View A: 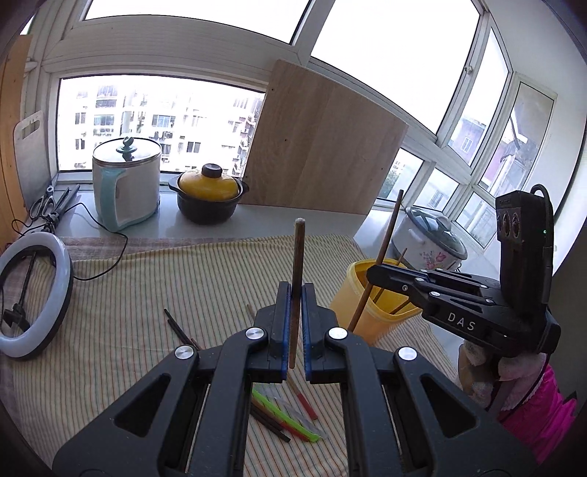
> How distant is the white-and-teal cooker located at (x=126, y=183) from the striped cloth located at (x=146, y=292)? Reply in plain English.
Somewhere around 20.2 centimetres.
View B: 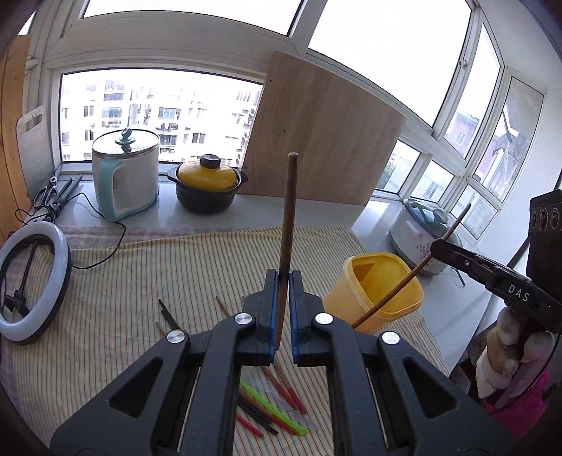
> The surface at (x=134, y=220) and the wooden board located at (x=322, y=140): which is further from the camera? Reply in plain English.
I'd go with the wooden board located at (x=322, y=140).
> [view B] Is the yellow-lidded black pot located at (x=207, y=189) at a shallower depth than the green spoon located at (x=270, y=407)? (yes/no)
No
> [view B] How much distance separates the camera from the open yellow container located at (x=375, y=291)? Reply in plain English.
That's 36.8 centimetres.
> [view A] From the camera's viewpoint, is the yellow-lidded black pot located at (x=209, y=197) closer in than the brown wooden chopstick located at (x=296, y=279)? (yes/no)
No
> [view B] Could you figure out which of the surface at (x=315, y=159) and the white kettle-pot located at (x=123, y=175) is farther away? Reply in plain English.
It would be the surface at (x=315, y=159).
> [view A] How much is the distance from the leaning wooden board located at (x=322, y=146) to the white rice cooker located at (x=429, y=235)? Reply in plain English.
Close to 40.7 centimetres.
